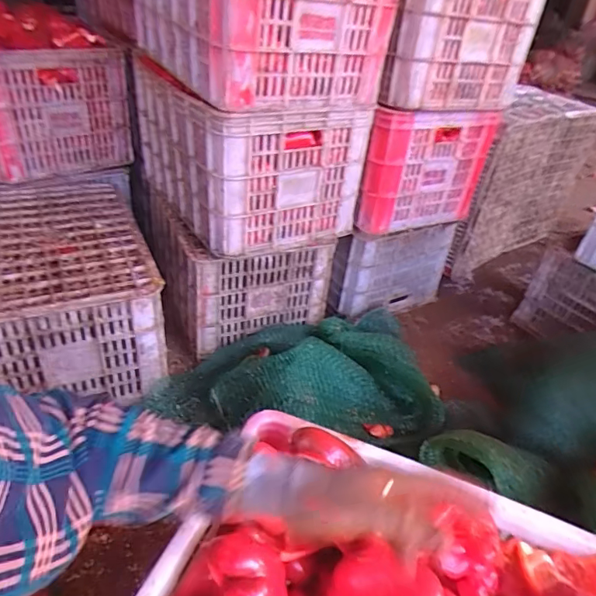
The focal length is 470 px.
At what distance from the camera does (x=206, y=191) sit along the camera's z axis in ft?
2.887

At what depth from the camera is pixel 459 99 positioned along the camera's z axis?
102.6 centimetres

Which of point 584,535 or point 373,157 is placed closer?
point 584,535

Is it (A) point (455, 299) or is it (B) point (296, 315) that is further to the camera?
(A) point (455, 299)

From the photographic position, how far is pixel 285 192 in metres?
0.919

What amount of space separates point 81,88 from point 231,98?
0.486m

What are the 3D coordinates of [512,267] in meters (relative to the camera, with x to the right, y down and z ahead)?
(0.778, -0.111, 1.703)

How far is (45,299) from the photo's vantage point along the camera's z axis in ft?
2.539

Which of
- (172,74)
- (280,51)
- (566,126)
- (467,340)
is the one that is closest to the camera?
(280,51)

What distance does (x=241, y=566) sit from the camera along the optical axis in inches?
17.71

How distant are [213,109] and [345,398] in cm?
62.6

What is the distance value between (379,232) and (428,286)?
12.74 inches

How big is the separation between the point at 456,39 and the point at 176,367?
0.914m

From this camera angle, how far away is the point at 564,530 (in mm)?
554

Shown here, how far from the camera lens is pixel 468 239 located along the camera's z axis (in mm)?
1500

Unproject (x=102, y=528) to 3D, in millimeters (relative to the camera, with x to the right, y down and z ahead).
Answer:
(-319, 376, 766)

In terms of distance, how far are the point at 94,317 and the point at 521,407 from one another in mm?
865

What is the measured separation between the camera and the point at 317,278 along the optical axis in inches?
44.07

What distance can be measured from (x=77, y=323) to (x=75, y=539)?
56.5 centimetres

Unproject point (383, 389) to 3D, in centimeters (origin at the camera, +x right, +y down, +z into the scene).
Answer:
(19.5, 20.7, 106.9)

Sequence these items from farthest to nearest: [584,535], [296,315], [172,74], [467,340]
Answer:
1. [467,340]
2. [296,315]
3. [172,74]
4. [584,535]

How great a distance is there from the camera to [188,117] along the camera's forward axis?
839 millimetres

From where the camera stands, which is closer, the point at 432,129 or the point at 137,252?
the point at 137,252
